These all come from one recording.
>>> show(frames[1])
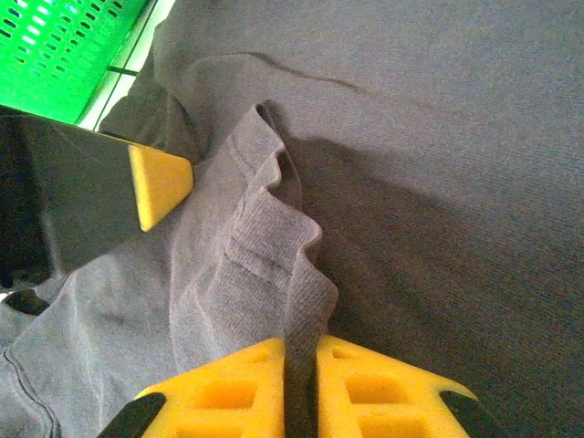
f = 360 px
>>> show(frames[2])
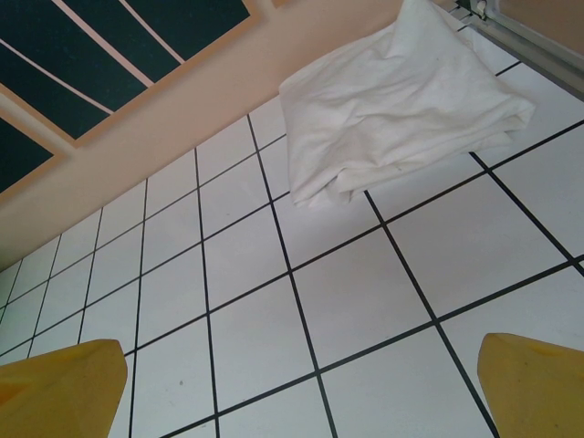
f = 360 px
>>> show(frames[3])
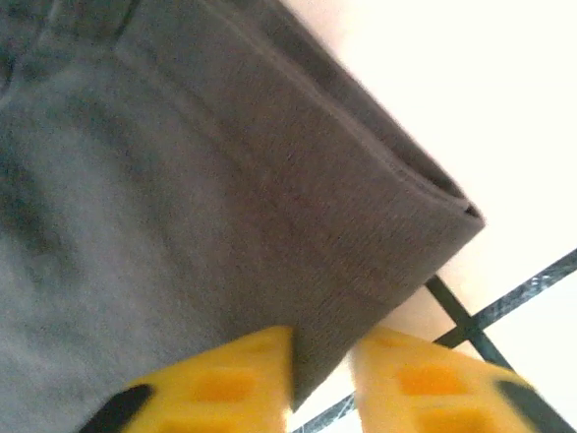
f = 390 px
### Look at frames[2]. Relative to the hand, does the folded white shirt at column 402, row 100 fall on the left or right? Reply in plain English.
Relative to the end effector, the folded white shirt at column 402, row 100 falls on the right.

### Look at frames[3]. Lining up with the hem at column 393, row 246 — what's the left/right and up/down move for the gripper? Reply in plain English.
Aligning the claw with the hem at column 393, row 246 in the gripper frame takes 1.5 cm to the right and 2.5 cm up.

